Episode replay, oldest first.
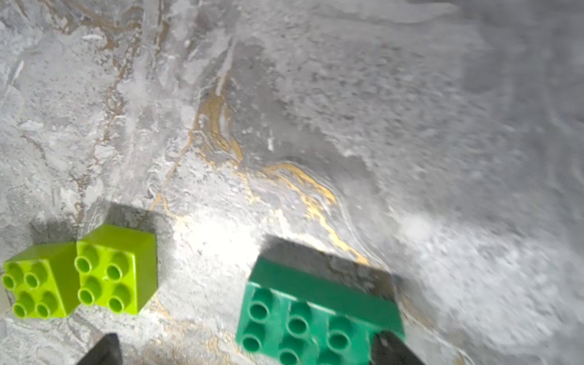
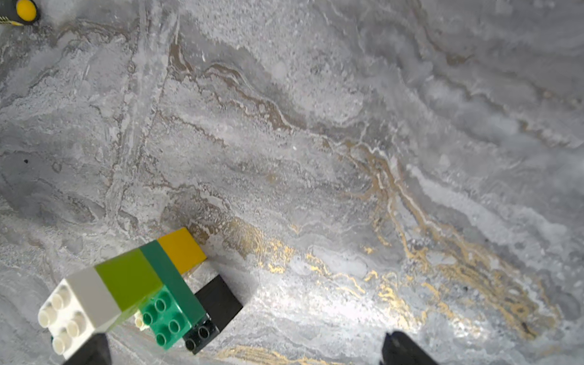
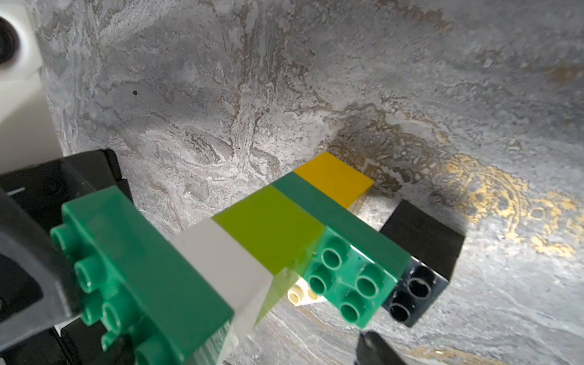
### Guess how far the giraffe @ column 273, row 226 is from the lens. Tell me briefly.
Roughly 4.9in.

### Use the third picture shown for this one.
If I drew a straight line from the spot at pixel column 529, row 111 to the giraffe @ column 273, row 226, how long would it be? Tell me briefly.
Around 4.3in.

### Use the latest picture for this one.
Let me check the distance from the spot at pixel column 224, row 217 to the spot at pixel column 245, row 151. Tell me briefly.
Somewhere around 4.3in.

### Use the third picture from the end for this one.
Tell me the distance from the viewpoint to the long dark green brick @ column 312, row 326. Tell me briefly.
About 5.2in from the camera.

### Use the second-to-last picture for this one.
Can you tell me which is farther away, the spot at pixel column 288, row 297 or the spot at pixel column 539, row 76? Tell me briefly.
The spot at pixel column 288, row 297, I'd say.

